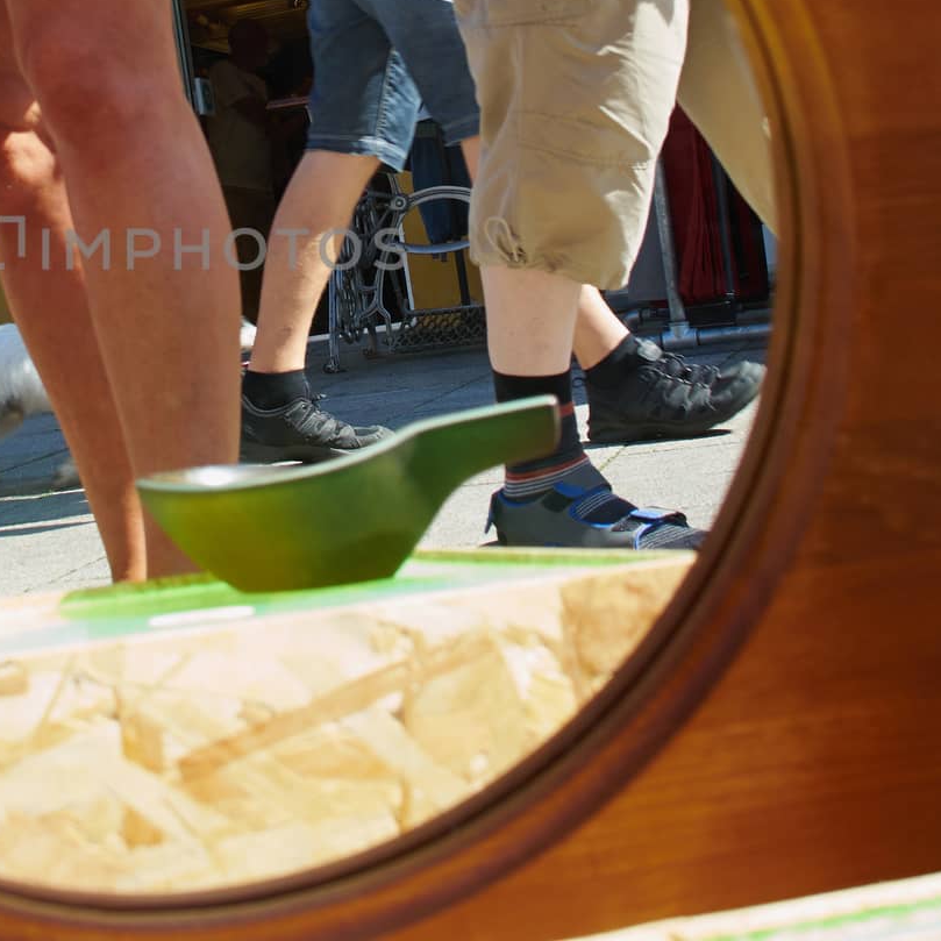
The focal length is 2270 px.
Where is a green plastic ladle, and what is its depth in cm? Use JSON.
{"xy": [340, 499], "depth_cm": 165.1}
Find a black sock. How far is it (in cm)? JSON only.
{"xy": [565, 448], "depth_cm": 242.9}
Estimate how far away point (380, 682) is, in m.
1.55
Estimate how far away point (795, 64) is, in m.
1.40
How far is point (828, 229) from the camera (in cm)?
141.2
